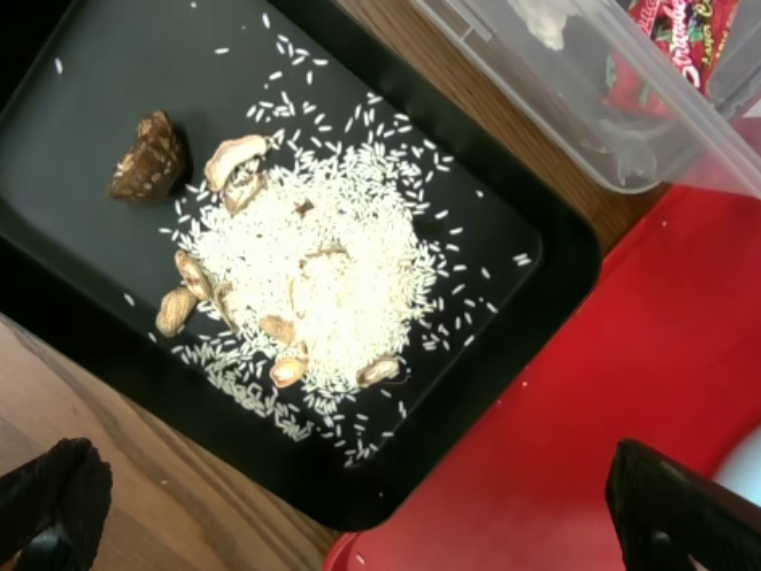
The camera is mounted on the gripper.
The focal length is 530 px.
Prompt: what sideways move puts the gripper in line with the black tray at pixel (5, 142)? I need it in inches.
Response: 6.5 in to the left.

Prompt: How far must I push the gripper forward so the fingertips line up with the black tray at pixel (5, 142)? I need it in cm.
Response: 17.7 cm.

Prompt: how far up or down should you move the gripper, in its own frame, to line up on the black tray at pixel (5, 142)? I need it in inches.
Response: 0.9 in up.

